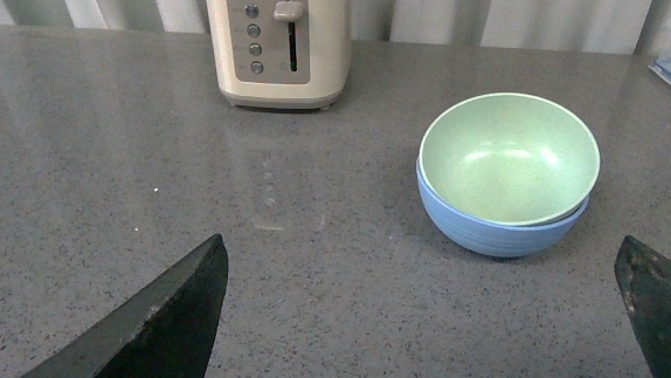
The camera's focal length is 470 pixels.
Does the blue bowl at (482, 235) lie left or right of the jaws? right
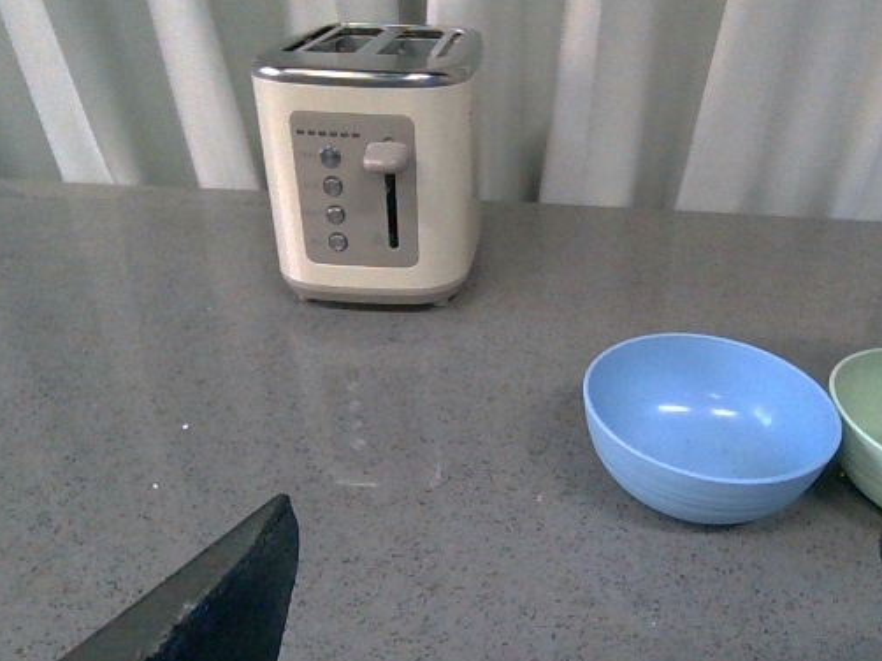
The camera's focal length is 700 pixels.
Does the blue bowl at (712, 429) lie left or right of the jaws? right
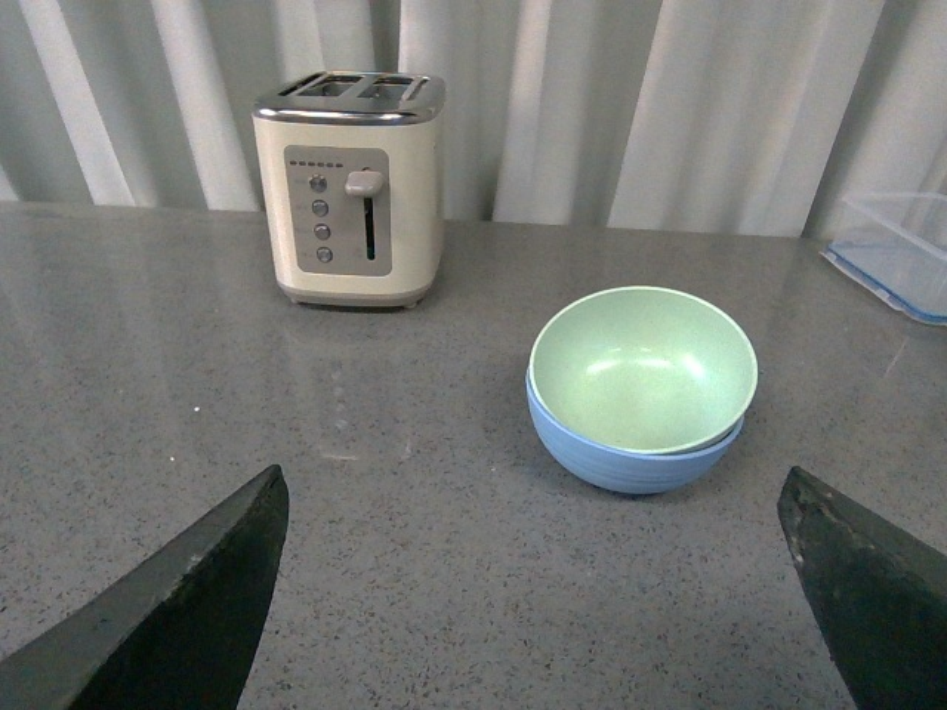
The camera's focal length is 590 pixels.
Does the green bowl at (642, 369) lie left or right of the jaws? right
